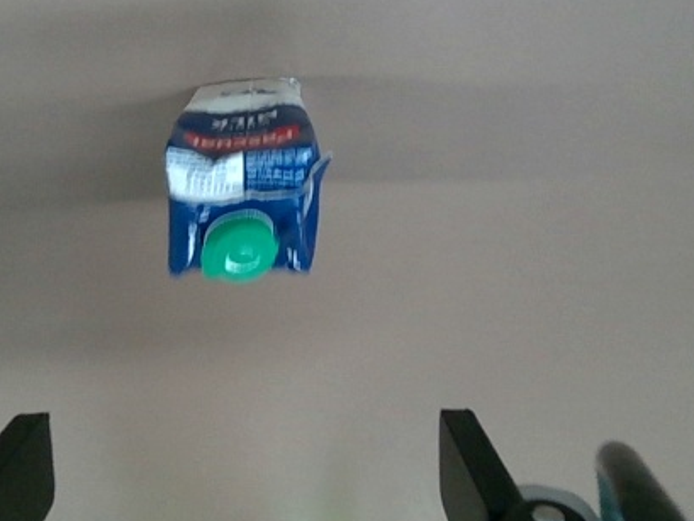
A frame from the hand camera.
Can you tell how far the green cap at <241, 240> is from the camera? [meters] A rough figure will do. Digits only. 0.29
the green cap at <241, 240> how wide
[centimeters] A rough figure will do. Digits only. 3
